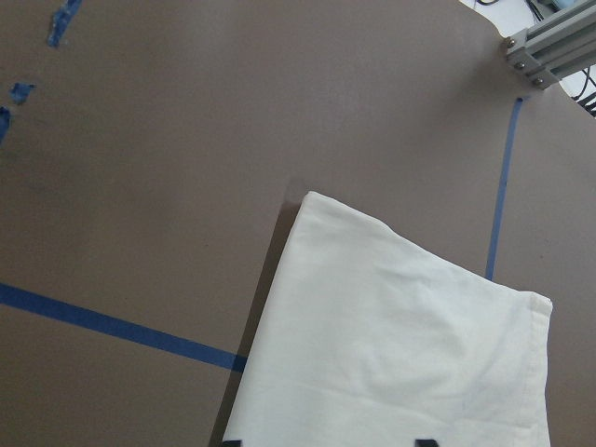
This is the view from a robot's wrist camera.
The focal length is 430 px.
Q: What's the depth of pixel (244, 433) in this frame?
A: 27.4 centimeters
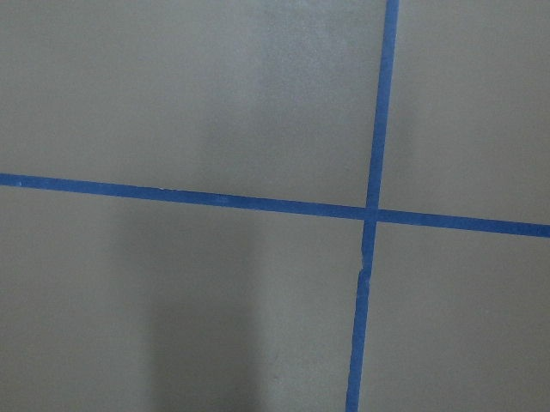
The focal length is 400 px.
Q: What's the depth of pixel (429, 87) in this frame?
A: 31.6 centimeters
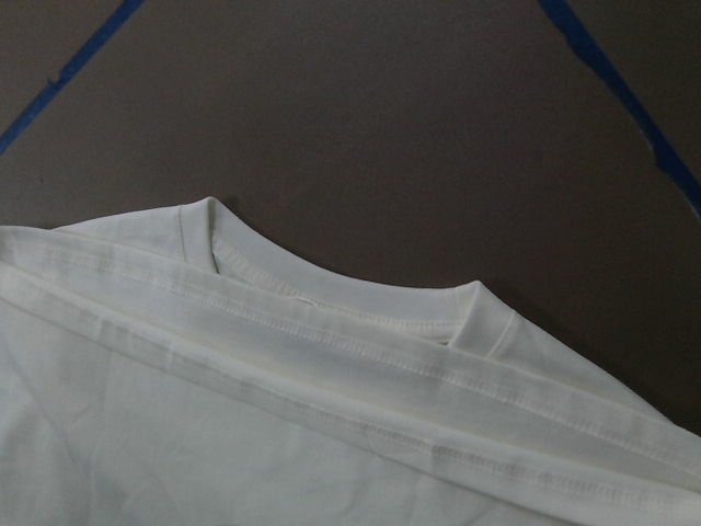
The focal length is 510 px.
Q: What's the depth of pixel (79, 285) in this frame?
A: 32.2 centimeters
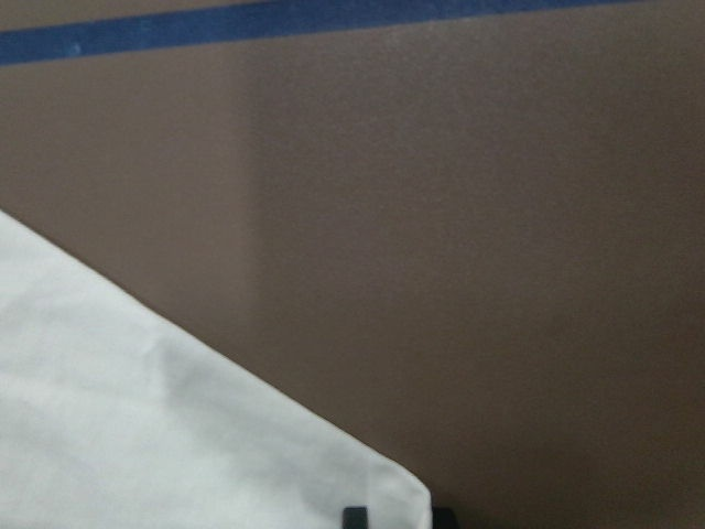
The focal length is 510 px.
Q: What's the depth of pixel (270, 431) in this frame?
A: 15.5 centimeters
